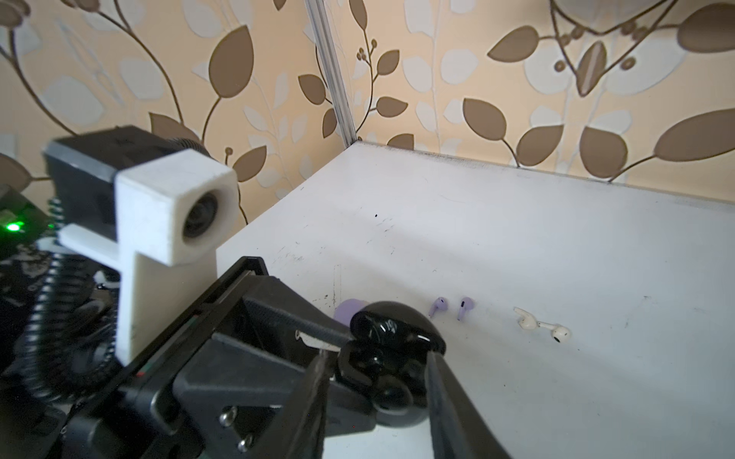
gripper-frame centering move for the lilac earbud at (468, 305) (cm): 13 right and 16 down
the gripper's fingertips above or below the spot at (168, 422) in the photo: above
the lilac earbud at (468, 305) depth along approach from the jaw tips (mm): 204
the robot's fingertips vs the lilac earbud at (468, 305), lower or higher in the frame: lower
